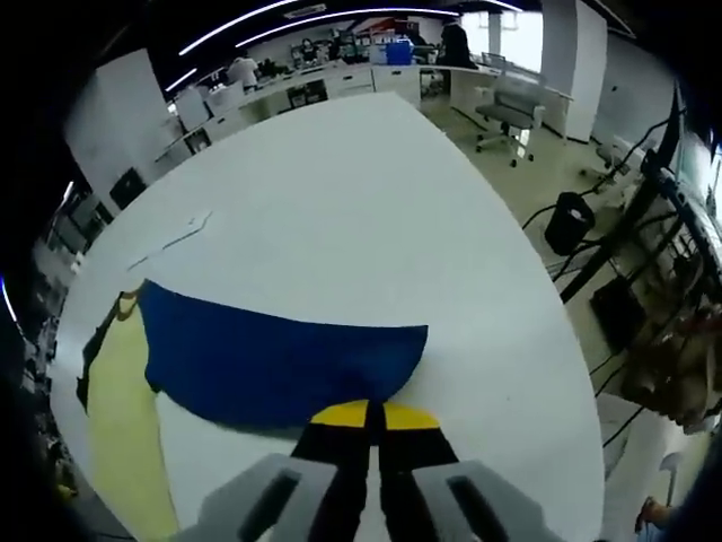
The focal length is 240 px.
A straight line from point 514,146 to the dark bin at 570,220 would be one hundred forty-two centimetres long.
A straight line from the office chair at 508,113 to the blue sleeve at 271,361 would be two hundred twenty-eight centimetres long.
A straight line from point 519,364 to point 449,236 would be fourteen centimetres long.
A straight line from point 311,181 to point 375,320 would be twenty-five centimetres long.
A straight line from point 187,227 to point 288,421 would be forty-one centimetres long.
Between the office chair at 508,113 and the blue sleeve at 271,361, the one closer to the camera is the blue sleeve.
